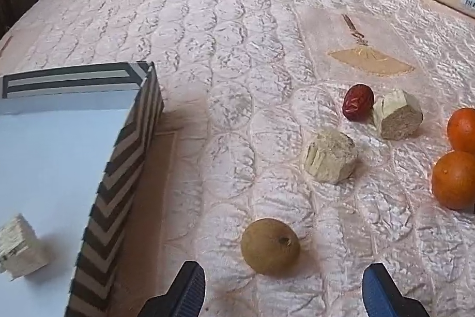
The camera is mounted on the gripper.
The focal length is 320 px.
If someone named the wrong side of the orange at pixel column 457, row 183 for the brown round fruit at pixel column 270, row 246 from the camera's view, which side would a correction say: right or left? left
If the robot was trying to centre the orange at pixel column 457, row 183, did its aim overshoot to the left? yes
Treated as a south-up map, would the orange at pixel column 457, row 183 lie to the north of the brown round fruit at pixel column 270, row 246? no
